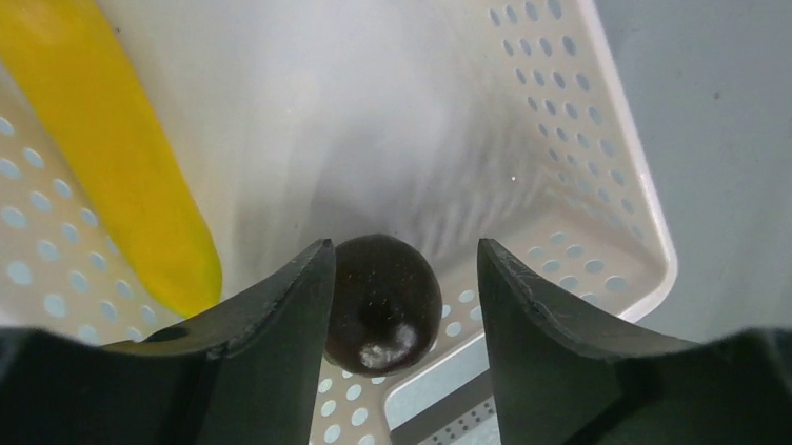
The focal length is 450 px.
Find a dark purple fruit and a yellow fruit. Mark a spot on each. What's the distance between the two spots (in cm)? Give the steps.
Dark purple fruit: at (385, 298), depth ≈ 18.7 cm
Yellow fruit: at (36, 11), depth ≈ 14.9 cm
Gap across the image ≈ 15.4 cm
Depth gap = 18.7 − 14.9 = 3.8 cm
Straight-line distance = √(gap across the image² + depth gap²) = √(15.4² + 3.8²) = 15.9 cm
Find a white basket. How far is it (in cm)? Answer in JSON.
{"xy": [361, 66], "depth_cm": 21.5}
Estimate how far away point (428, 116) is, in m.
0.230
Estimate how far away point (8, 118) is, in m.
0.167
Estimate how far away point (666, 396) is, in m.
0.042
